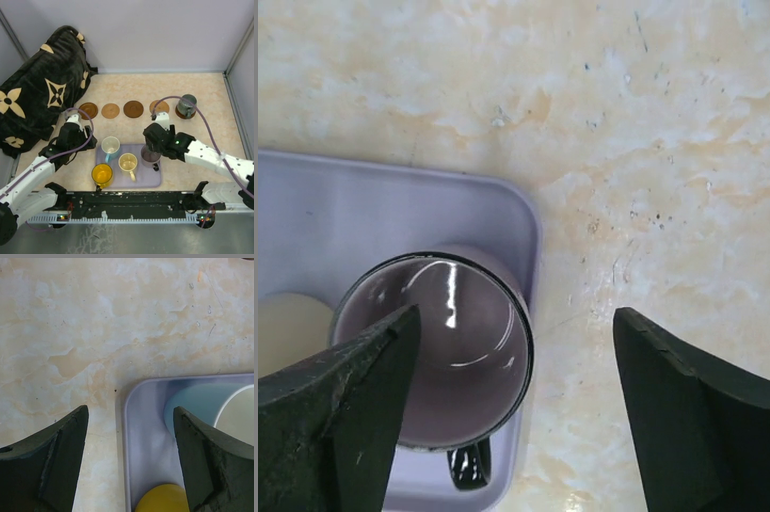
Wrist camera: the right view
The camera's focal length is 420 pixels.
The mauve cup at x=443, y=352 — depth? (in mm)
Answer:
Approximately 267 millimetres
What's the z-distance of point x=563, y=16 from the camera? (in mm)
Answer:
Approximately 249 millimetres
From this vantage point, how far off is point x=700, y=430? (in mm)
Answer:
Approximately 78 millimetres
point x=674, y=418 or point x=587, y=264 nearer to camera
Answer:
Point x=674, y=418
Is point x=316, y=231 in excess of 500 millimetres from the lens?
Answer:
No
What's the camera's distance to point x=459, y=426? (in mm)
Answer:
Approximately 196 millimetres
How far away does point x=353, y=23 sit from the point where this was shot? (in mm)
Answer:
Approximately 249 millimetres
